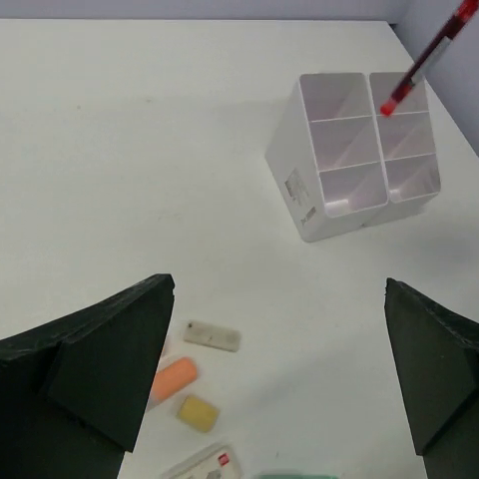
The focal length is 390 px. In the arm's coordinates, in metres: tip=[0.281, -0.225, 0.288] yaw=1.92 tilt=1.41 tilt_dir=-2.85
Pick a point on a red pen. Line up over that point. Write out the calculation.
Red pen: at (446, 35)
Where the gripper would land: (182, 389)
Error right in the image ≈ 0.084 m
Error up in the image ≈ 0.155 m
Image right, in the arm's axes = (cos(yaw), sin(yaw)) = (cos(1.92), sin(1.92)) = (-0.342, 0.940)
Image up, in the arm's axes = (-sin(yaw), cos(yaw)) = (-0.940, -0.342)
Move = error right × image right + error up × image up = 0.084 × (-0.342, 0.940) + 0.155 × (-0.940, -0.342) = (-0.174, 0.026) m
Target = tip + move = (0.281, -0.225) + (-0.174, 0.026) = (0.107, -0.199) m
Distance to move = √((-0.174)² + 0.026²) = 0.176 m
Lined up already (within 0.02 m)? 0.176 ≥ 0.02, so no
